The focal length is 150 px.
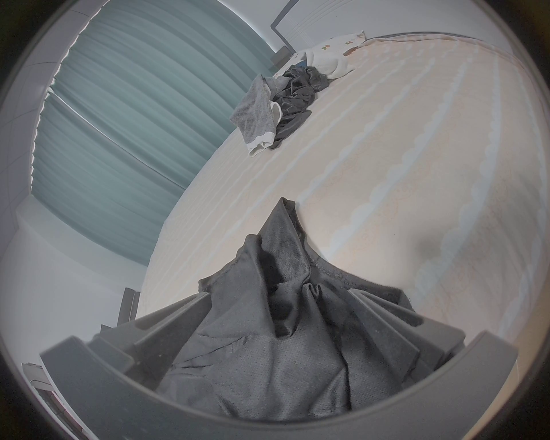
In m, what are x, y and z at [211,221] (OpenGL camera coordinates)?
(-0.160, -0.003, -0.361)

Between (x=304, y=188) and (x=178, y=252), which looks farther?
(x=178, y=252)

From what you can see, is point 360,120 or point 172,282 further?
point 172,282

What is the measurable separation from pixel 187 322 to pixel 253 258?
97mm

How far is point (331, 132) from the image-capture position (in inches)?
8.34

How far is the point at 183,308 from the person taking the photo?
6.5 centimetres

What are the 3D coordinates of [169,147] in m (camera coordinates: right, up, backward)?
(-1.060, 0.733, -1.208)

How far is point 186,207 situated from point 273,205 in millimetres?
685

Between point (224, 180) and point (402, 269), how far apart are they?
483mm

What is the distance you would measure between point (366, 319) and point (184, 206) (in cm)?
98.4

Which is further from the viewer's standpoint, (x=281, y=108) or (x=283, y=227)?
(x=281, y=108)

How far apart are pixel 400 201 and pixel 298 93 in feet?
1.238

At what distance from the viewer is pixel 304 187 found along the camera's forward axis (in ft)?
0.639

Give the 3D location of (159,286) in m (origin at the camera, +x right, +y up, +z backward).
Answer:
(-0.443, -0.258, -0.457)

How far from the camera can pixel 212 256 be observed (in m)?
0.271

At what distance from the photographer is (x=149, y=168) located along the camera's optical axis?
123.9 centimetres

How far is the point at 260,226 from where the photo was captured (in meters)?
0.215

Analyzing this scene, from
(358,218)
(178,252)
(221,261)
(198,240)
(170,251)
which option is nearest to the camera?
(358,218)

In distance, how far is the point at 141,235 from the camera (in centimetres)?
161.9

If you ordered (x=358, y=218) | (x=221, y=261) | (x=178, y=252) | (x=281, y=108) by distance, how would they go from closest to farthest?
(x=358, y=218)
(x=221, y=261)
(x=281, y=108)
(x=178, y=252)

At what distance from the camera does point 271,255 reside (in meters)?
0.156

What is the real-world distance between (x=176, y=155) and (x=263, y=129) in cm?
145.5

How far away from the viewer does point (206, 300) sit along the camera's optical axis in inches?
3.31
